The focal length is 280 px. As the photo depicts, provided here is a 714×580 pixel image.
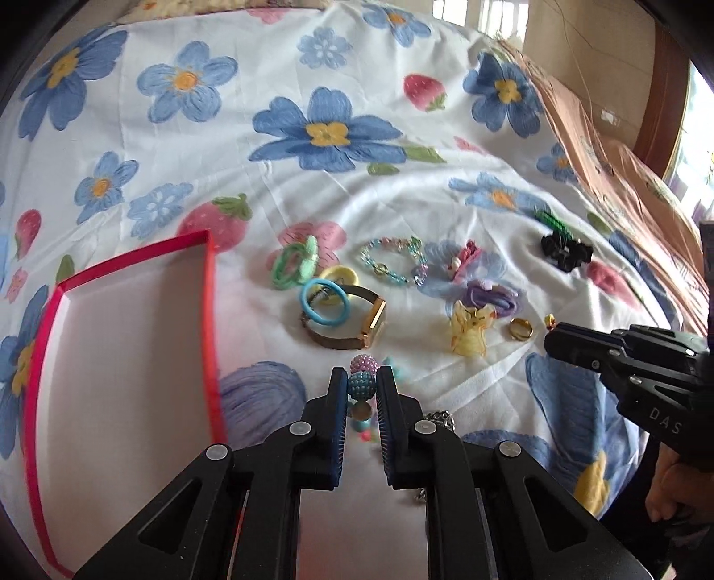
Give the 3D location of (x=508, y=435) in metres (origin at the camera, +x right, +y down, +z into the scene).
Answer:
(0.094, 0.083, 0.144)

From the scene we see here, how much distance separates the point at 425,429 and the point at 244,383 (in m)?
0.131

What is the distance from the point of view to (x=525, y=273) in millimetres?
259

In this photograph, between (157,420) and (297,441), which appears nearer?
(297,441)

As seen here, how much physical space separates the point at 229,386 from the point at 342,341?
0.084 metres

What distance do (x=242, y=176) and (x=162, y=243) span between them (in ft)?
0.633

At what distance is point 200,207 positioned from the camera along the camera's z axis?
0.983 ft

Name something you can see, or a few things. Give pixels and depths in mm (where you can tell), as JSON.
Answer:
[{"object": "open red box", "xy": [208, 312], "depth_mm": 167}, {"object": "colourful bead bracelet", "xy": [360, 387]}]

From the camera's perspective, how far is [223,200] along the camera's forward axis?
30.7 centimetres

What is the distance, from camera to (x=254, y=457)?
6.8 cm

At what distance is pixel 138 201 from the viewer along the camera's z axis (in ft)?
0.962

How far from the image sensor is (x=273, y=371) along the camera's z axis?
17.2cm

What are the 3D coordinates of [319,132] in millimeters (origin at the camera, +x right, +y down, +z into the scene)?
(-77, -316, 426)

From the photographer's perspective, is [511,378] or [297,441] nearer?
[297,441]

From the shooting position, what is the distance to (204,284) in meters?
0.172

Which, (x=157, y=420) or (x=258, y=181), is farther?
(x=258, y=181)

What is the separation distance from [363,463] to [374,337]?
90 mm

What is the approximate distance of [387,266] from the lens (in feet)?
0.825
